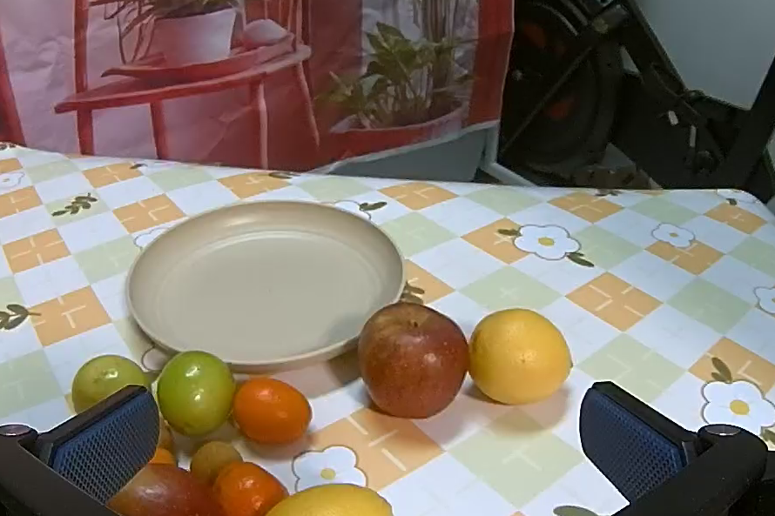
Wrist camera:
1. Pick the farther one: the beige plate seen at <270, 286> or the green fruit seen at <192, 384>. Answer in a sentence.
From the camera's viewpoint, the farther of the beige plate seen at <270, 286> and the green fruit seen at <192, 384> is the beige plate.
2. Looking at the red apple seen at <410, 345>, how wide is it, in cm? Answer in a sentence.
To grasp the red apple seen at <410, 345>, the gripper must open about 6.0 cm.
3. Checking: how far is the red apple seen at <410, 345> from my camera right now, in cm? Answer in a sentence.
The z-distance from the camera to the red apple seen at <410, 345> is 34.8 cm.
